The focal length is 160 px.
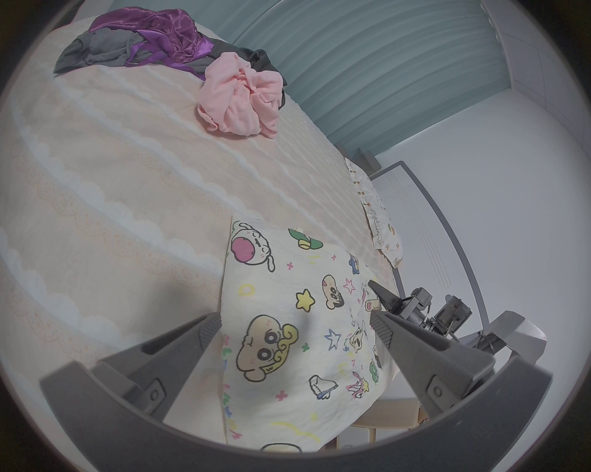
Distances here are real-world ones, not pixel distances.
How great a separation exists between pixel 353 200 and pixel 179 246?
28.90 inches

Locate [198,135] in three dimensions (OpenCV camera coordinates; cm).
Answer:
(-12.6, -13.3, 16.8)

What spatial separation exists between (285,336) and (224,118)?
0.262 meters

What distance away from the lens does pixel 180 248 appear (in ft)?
0.376

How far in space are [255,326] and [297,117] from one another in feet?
2.800

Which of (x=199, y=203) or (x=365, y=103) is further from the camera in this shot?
(x=365, y=103)

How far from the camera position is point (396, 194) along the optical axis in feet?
3.699

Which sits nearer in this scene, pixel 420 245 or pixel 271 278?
pixel 271 278

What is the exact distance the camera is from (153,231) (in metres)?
0.100

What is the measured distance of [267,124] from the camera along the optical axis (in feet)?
0.894

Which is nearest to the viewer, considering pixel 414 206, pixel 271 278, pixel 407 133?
pixel 271 278

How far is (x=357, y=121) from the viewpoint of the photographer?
1245 mm

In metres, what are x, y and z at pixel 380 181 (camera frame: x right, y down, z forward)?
(0.767, -0.485, 1.275)

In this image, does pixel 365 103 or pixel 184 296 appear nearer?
pixel 184 296

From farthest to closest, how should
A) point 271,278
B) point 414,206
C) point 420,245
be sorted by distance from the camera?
1. point 414,206
2. point 420,245
3. point 271,278

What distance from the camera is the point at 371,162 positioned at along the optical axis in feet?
4.626

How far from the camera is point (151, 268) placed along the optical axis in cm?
9.1

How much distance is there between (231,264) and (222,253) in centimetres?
1.9

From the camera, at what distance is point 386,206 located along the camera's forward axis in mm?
1133

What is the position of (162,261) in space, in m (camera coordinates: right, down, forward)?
(-0.101, 0.019, 0.099)

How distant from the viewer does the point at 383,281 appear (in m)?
0.580

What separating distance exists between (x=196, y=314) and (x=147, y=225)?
80 mm

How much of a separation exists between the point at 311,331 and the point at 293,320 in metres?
0.023
